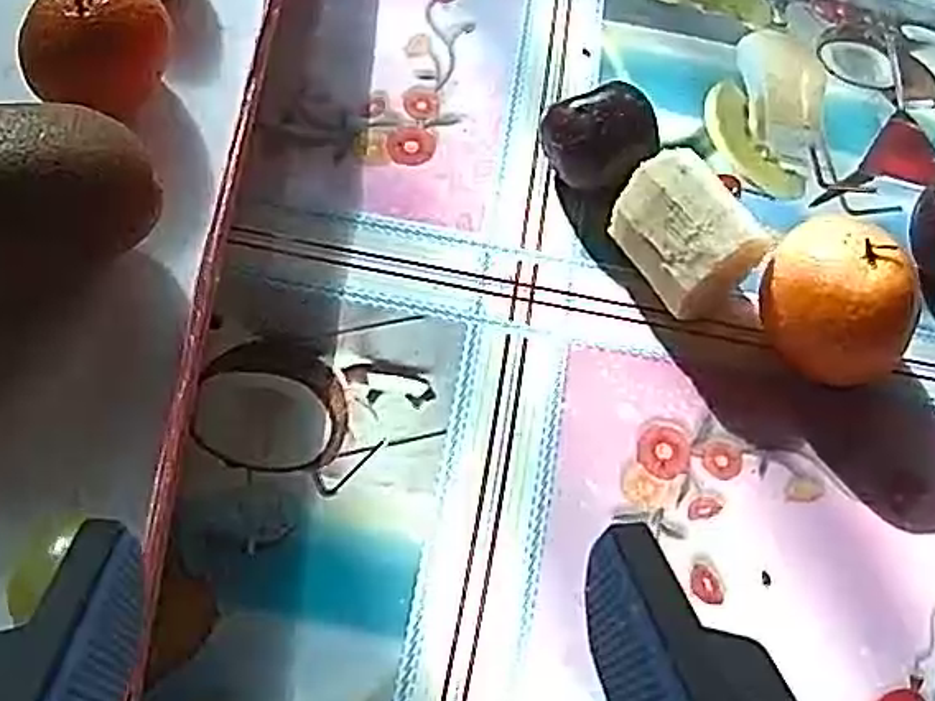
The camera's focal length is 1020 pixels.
<question>As a diptych made by cutting this image in two, which panel omits the pale fruit chunk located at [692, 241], right or left?</question>
<answer>Left</answer>
<question>Moving sideways, through which edge could the pale fruit chunk leave the frame after the shorter trip: left or right?</question>
<answer>Right</answer>
